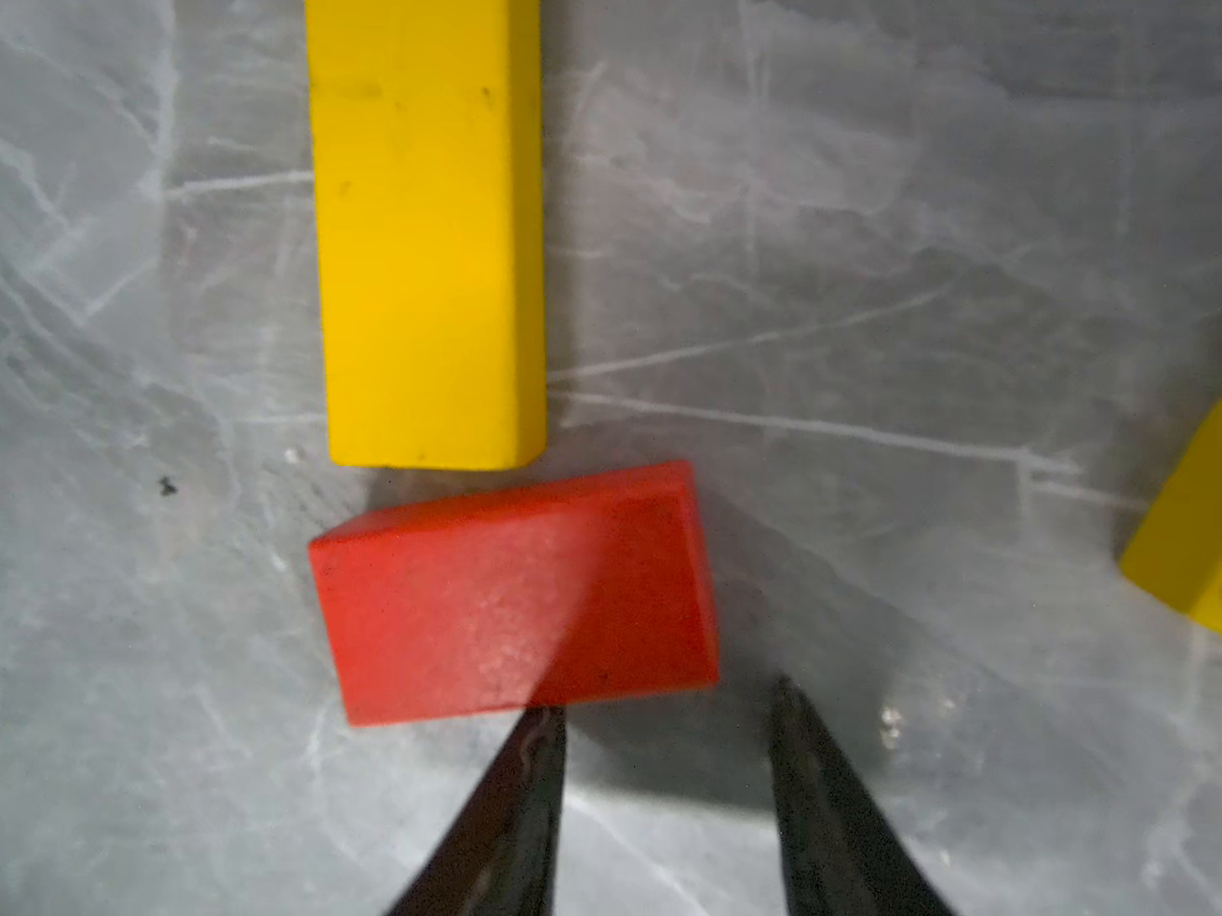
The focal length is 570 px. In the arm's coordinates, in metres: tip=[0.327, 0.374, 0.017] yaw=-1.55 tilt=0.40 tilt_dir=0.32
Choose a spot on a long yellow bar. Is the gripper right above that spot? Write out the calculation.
Long yellow bar: pixel (425, 195)
Going straight down, the gripper lands at: (648, 711)
Gap right in the image ≈ -0.029 m
Gap up in the image ≈ 0.079 m
Image right, in the arm's axes = (cos(yaw), sin(yaw)) = (cos(-1.55), sin(-1.55)) = (0.021, -1.000)
Image up, in the arm's axes = (-sin(yaw), cos(yaw)) = (1.000, 0.021)
Move = gap right · image right + gap up · image up = -0.029 · (0.021, -1.000) + 0.079 · (1.000, 0.021) = (0.078, 0.031) m
Goal = tip + move = (0.327, 0.374) + (0.078, 0.031) = (0.405, 0.405) m
Length of the move = √(0.078² + 0.031²) = 0.084 m
Lined up (within 0.02 m)? 0.084 ≥ 0.02, so no
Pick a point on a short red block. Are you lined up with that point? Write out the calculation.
Short red block: pixel (518, 599)
Going straight down, the gripper lands at: (648, 711)
Gap right in the image ≈ -0.018 m
Gap up in the image ≈ 0.024 m
Image right, in the arm's axes = (cos(yaw), sin(yaw)) = (cos(-1.55), sin(-1.55)) = (0.021, -1.000)
Image up, in the arm's axes = (-sin(yaw), cos(yaw)) = (1.000, 0.021)
Move = gap right · image right + gap up · image up = -0.018 · (0.021, -1.000) + 0.024 · (1.000, 0.021) = (0.024, 0.019) m
Goal = tip + move = (0.327, 0.374) + (0.024, 0.019) = (0.351, 0.393) m
Length of the move = √(0.024² + 0.019²) = 0.031 m
Lined up (within 0.02 m)? 0.031 ≥ 0.02, so no
